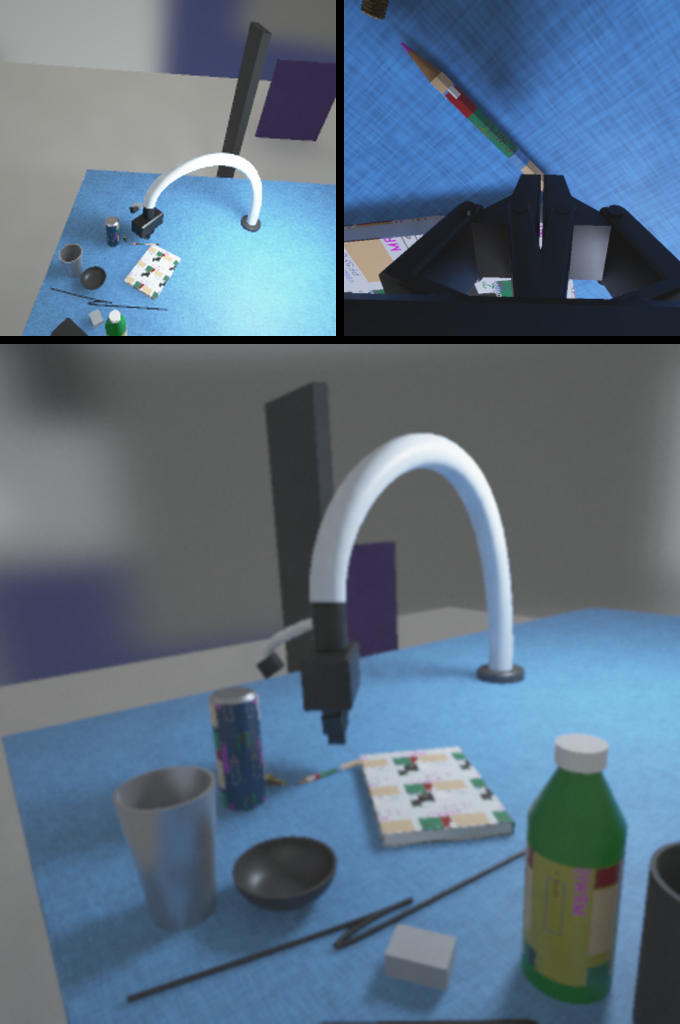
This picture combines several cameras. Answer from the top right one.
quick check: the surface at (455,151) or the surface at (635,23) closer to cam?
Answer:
surface at (635,23)
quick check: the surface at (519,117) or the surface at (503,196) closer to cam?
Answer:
surface at (519,117)
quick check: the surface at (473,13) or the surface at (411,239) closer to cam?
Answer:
surface at (473,13)
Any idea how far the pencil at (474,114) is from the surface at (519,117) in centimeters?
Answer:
2.0
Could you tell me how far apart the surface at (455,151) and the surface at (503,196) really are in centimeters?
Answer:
3.3
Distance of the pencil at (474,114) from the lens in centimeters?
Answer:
13.2
